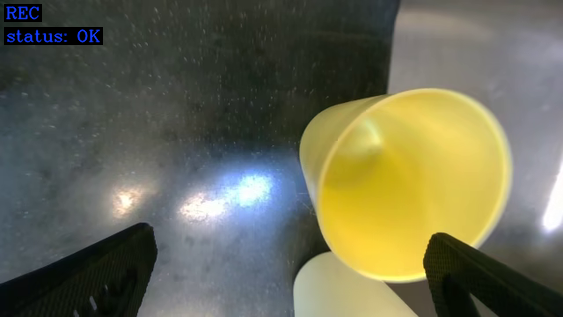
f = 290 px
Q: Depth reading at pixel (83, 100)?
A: Approximately 15.5 cm
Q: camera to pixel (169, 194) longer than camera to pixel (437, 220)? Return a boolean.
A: True
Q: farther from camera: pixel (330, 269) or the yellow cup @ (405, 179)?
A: Pixel (330, 269)
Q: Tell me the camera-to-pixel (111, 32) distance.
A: Approximately 15.0 cm
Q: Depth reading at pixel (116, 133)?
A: Approximately 16.1 cm
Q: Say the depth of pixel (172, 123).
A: Approximately 16.5 cm
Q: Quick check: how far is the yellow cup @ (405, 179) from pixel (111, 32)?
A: Approximately 17.4 cm
